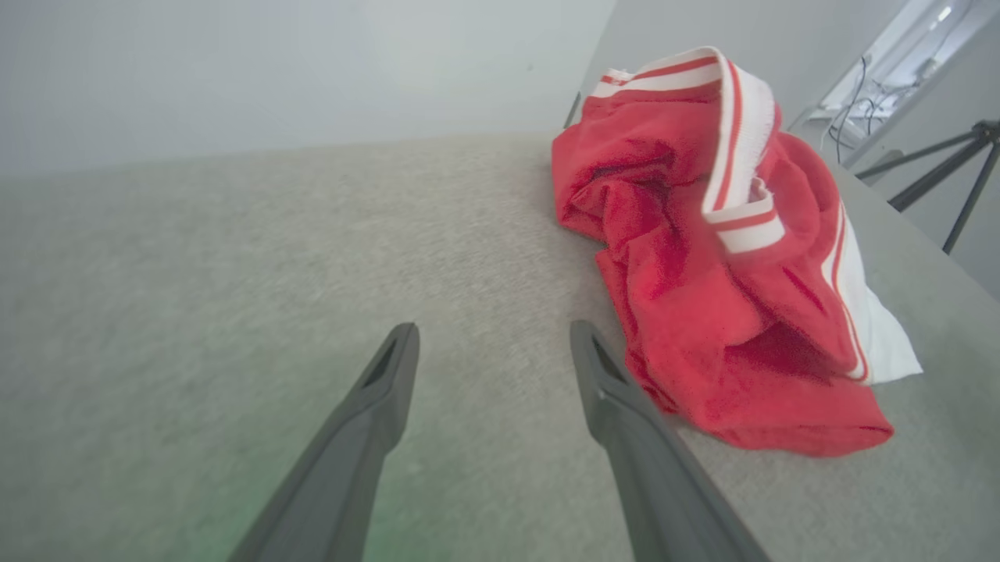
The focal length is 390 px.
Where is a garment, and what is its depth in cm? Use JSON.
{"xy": [719, 273], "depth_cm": 15.2}
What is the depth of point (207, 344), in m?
0.15
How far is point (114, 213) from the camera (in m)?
0.18
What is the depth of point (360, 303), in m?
0.18
